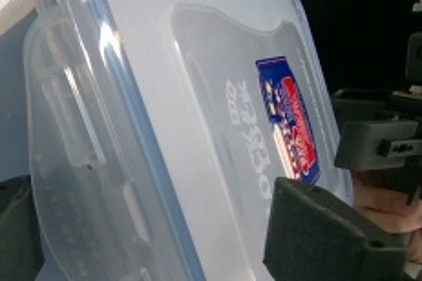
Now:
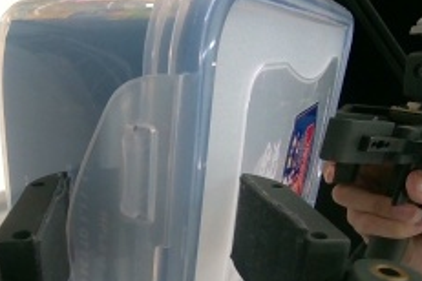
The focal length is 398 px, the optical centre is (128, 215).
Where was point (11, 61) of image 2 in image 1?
out of view
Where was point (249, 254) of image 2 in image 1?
on the gripper
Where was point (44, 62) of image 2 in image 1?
out of view
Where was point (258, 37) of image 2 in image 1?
out of view
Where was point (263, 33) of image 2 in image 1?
out of view
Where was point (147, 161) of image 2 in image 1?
moved
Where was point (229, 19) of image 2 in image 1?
out of view
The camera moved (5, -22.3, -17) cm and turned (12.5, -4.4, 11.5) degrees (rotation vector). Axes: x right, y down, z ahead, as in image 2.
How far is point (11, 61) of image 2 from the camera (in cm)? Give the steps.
Same point in image 1: out of view, so can't triangulate
Depth: about 12.6 cm
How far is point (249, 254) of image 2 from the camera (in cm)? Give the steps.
Same point in image 1: it moves with the camera, so can't triangulate
Depth: about 10.3 cm
